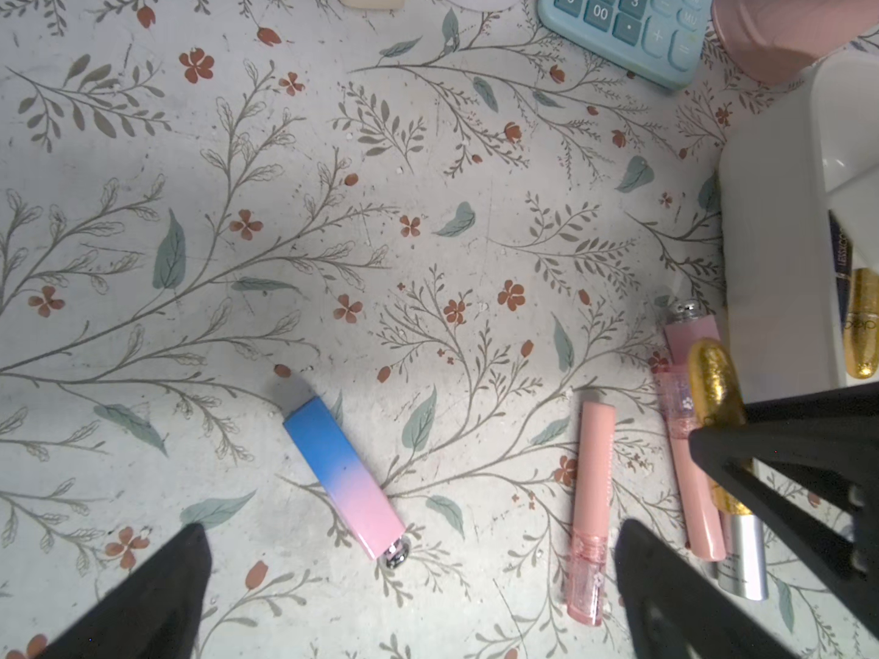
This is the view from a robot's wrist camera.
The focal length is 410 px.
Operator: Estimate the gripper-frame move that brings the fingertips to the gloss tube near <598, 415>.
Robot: right 102 mm / down 59 mm / forward 110 mm
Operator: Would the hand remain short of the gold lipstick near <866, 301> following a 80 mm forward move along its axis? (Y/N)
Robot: Y
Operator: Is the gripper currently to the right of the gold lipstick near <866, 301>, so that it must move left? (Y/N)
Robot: N
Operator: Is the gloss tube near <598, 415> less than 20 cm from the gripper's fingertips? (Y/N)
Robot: Y
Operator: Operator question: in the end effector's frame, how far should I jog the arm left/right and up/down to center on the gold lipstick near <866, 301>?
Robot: right 312 mm / down 32 mm
